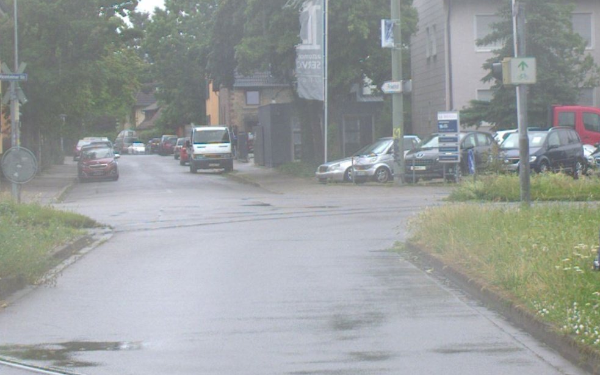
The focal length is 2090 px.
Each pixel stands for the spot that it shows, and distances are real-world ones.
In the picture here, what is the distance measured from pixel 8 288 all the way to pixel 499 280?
473 cm

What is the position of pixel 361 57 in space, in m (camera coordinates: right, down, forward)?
(2.31, -4.86, 78.20)

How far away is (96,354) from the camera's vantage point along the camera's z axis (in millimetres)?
15022

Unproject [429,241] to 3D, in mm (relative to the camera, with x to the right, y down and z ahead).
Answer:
(1805, 745, 29126)

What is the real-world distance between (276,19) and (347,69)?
3.42 meters

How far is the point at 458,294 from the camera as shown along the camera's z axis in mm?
20488

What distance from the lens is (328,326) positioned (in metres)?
16.9

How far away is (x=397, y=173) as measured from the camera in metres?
68.4

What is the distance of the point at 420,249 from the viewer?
29483mm

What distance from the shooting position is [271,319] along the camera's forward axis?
17.5m

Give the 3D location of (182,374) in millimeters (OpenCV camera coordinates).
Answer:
(-772, 1216, 13688)

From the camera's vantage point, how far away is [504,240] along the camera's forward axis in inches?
939

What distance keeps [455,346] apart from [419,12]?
6289 cm

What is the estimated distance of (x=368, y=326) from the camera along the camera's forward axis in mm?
16919

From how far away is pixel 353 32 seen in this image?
77.4 m
